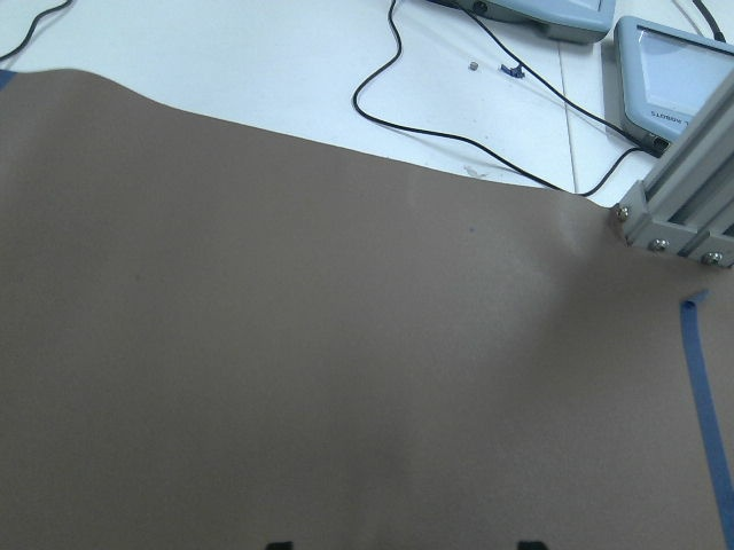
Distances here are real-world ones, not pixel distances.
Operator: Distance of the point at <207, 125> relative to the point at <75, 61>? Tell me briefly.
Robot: 25.9 cm or so.
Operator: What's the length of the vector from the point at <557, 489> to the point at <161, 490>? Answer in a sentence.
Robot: I'd say 16.1 cm.
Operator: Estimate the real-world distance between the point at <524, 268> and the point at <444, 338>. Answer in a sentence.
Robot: The distance is about 6.8 cm.
